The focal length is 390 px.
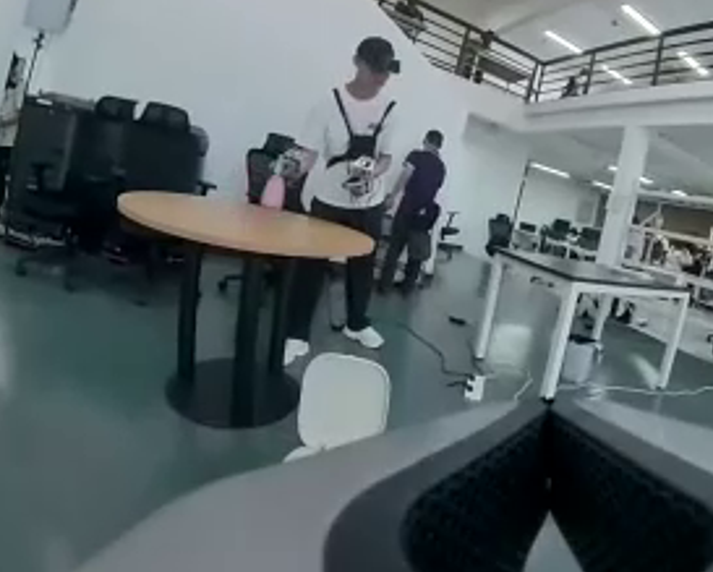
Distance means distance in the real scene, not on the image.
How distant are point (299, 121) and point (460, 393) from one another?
2669mm

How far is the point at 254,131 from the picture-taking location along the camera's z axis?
3.429 meters

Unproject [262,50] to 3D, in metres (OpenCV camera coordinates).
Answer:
(-0.934, -1.926, 3.257)

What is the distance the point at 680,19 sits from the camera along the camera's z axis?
4.156 metres

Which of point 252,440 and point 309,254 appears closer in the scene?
point 309,254

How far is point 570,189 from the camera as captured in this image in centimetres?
634.4

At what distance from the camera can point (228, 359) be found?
207.4cm

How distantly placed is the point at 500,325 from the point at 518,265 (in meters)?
1.234

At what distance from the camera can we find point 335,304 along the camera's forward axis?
10.277 ft

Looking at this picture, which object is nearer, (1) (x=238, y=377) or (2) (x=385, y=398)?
(2) (x=385, y=398)

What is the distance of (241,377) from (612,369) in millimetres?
2303

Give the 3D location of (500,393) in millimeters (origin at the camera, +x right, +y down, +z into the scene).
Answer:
(722, 594, 2034)

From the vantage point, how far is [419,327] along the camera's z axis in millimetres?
2879

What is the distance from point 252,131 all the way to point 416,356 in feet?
7.686

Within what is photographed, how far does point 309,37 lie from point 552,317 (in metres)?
3.447

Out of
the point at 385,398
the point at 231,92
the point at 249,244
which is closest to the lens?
the point at 385,398

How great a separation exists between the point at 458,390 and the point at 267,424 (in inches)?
37.27

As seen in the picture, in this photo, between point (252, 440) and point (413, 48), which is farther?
point (413, 48)

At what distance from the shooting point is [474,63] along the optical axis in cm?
508.0

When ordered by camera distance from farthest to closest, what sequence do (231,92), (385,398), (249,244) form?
(231,92), (249,244), (385,398)

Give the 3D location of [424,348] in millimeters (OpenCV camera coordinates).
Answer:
(408, 399, 2538)

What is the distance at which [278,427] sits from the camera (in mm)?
1614

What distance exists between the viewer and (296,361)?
2.161 m
